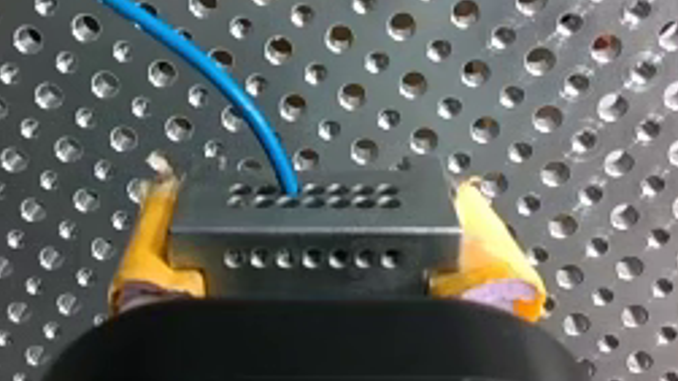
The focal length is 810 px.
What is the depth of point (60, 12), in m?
0.26
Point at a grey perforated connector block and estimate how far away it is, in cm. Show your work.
Pixel: (349, 239)
Opposite edges: (170, 244), (458, 224)
Span in the image = √((458 − 170)² + (244 − 224)²) = 289 px
Physical span ≈ 4.0 cm
Depth = focal length × physical span ÷ span in the image = 810 × 4.0 ÷ 289 = 11.2 cm
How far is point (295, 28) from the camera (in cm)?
25.8
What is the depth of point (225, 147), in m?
0.28
